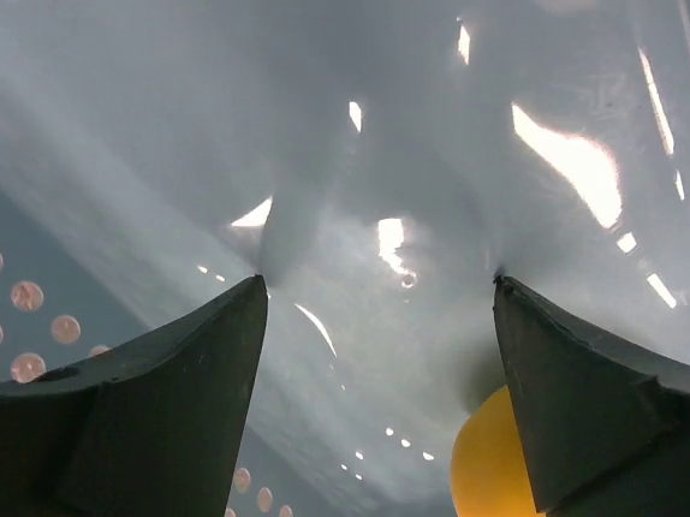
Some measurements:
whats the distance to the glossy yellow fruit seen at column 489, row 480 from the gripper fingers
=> 6.5 cm away.
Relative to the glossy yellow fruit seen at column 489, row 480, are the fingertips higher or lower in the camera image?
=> In the camera image, the fingertips appear higher than the glossy yellow fruit seen at column 489, row 480.
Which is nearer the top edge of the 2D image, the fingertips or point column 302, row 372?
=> The fingertips are closer to the top edge than point column 302, row 372.
